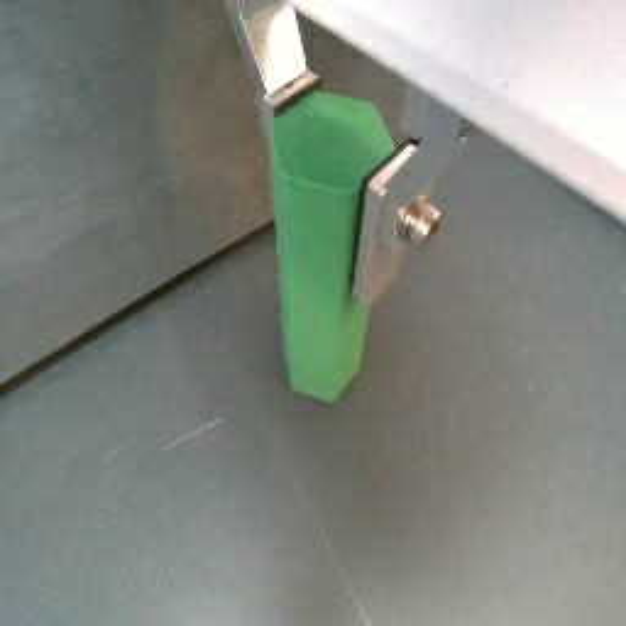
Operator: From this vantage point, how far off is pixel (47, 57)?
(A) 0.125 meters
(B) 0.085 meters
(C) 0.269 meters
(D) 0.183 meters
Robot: D
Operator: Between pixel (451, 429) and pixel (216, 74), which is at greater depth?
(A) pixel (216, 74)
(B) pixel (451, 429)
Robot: A
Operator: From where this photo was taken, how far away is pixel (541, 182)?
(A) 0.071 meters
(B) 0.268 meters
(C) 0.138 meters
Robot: B
